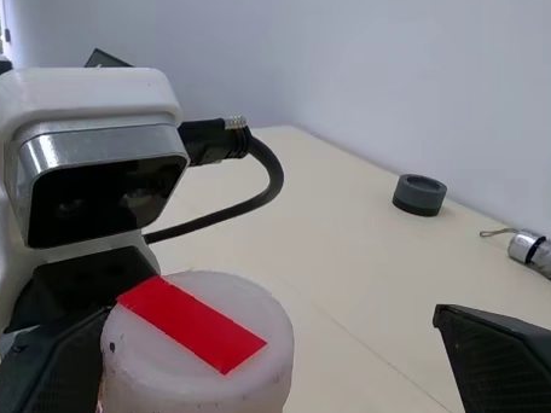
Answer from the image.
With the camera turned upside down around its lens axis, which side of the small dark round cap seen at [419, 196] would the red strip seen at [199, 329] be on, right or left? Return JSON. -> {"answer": "right"}
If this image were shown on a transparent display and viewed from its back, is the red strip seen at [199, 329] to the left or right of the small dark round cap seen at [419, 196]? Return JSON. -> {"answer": "right"}
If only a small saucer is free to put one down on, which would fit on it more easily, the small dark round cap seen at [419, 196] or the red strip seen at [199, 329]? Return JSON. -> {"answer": "the red strip"}
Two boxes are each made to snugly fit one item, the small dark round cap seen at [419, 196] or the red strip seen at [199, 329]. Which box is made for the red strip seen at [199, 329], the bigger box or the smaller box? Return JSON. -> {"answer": "the smaller box"}
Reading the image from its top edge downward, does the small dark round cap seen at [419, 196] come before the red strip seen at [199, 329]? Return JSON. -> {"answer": "yes"}
